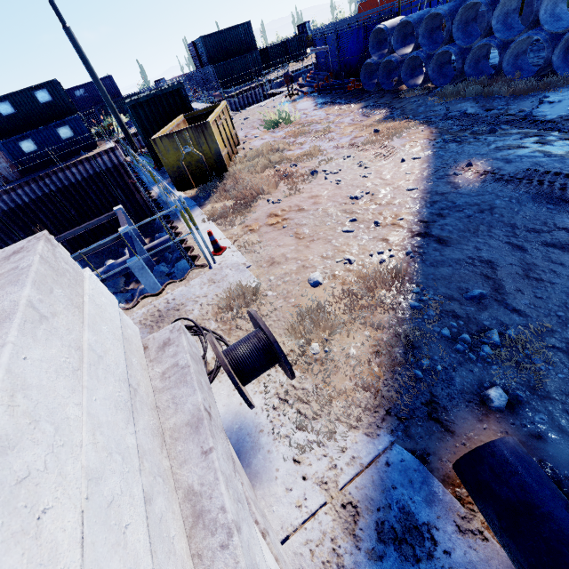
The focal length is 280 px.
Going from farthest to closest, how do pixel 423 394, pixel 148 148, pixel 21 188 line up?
pixel 21 188, pixel 148 148, pixel 423 394

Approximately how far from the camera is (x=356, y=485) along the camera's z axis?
7.63ft

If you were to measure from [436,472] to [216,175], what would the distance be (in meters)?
9.02

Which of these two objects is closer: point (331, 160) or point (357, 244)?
point (357, 244)

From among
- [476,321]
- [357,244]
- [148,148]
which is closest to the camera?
[476,321]

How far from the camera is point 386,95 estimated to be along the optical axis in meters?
12.1

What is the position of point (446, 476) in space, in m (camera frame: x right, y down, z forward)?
(1.27, 1.50, 2.22)

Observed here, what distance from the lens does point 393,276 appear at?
13.0ft

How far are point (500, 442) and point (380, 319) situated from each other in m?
1.60

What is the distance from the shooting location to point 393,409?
2.67 m

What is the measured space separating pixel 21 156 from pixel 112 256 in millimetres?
9730

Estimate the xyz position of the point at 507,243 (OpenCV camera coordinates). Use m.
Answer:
(3.09, -0.57, 3.94)

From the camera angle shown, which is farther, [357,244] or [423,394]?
[357,244]

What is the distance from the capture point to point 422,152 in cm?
685

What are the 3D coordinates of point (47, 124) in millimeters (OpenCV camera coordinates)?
(-20001, -13546, 24016)

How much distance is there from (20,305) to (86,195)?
2842 centimetres

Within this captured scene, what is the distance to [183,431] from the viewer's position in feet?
4.75

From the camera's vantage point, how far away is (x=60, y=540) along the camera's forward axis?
61cm

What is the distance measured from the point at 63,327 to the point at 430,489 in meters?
2.66

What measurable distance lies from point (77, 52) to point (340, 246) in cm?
1722

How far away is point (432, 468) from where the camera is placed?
7.47 feet

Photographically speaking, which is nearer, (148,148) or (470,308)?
(470,308)

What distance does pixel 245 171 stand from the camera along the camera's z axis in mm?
8500
